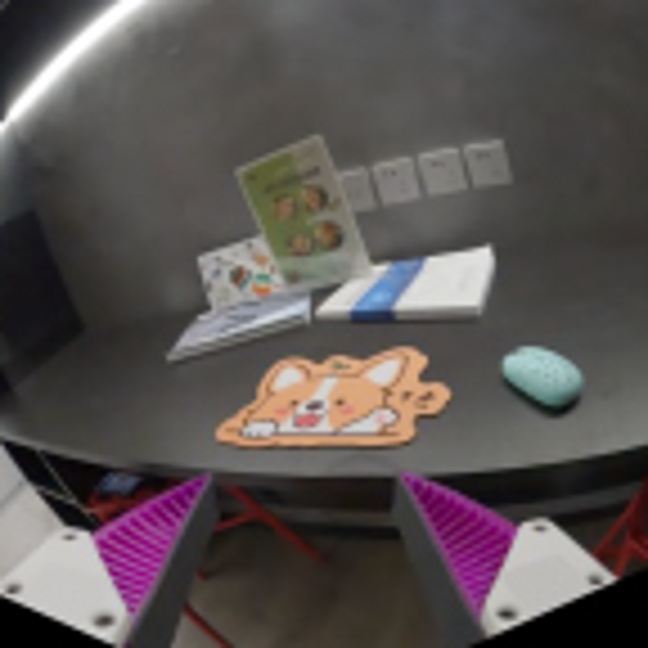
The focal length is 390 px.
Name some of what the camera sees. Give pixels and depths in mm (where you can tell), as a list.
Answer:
- upright green card (285,191): 800 mm
- blue-and-white booklet (411,285): 693 mm
- pale teal mouse (542,375): 355 mm
- orange cartoon-shaped mouse mat (339,398): 487 mm
- small picture book (245,272): 961 mm
- dark round table (105,344)

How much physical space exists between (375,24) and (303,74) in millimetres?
200

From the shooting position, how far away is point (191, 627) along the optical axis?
3.707 ft

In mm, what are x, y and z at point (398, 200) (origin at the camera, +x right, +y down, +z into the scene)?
(164, -267, 815)

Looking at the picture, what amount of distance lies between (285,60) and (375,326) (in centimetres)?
61.5

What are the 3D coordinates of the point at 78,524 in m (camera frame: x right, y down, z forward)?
(-1.211, 1.015, 1.497)

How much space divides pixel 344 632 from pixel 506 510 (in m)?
0.682

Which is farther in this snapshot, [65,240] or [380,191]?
[65,240]

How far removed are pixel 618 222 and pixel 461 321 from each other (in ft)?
1.714

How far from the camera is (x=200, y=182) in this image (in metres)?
0.925

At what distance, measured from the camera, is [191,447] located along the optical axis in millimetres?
479

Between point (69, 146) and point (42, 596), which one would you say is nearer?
point (42, 596)

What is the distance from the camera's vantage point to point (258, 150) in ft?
2.785

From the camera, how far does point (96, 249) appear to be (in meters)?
1.127

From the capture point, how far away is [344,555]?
1342mm

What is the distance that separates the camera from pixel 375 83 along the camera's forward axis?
708mm

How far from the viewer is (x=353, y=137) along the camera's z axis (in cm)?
77.9

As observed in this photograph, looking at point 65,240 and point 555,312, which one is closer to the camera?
point 555,312
